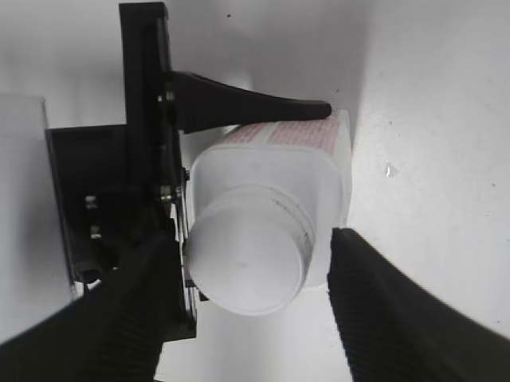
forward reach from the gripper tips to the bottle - 6 mm
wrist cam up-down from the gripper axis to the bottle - 22 mm up
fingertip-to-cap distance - 12 mm
